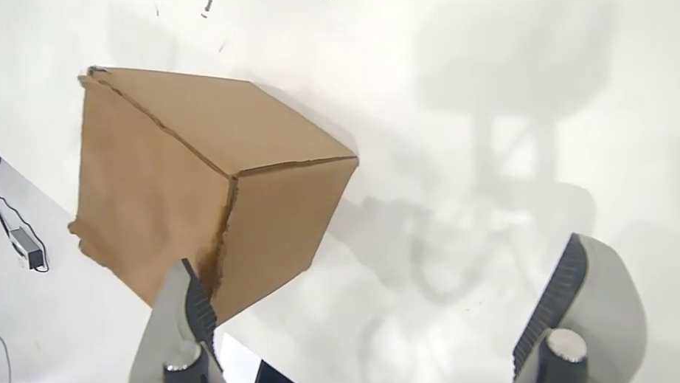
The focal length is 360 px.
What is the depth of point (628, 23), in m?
0.12
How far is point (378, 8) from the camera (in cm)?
14.9
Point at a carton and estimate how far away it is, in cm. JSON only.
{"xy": [203, 198], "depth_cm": 10.9}
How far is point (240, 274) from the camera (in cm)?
13.5
